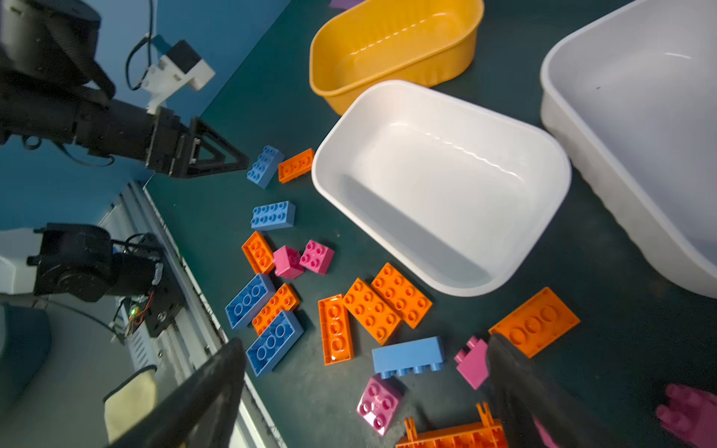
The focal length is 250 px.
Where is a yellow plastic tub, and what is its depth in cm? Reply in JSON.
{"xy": [392, 39], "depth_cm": 43.4}
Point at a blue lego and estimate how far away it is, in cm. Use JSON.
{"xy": [252, 297], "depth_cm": 33.1}
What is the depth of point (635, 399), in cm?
18.9
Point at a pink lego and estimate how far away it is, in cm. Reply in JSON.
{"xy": [471, 367], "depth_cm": 21.0}
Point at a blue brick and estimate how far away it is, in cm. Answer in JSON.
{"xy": [272, 344], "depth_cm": 30.3}
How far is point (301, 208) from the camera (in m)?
0.383
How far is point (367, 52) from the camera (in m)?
0.447
